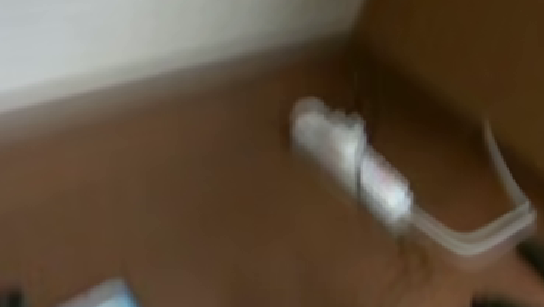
> How far away does point [366, 158] sit from the point where this was shot? No need to be exact. Spell it out.
Seventy-two centimetres.
> does point [72, 176] exceed 30 centimetres in distance from the camera
Yep.
> Depth to point [472, 0], please. No need to be exact. Spell it out.
Eighty-nine centimetres.
